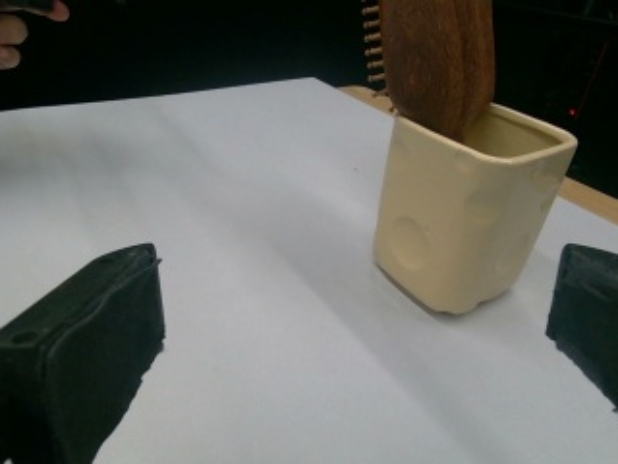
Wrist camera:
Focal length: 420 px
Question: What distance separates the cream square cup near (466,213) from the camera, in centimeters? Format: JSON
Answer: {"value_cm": 21.4}

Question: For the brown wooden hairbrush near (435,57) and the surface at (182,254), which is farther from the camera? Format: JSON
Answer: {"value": "surface at (182,254)"}

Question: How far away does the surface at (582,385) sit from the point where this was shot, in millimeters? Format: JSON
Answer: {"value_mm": 223}

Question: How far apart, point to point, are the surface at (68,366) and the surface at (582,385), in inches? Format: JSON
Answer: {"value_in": 9.9}

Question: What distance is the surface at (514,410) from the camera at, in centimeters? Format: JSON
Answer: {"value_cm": 20.9}

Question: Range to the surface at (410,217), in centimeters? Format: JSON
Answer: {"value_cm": 24.6}

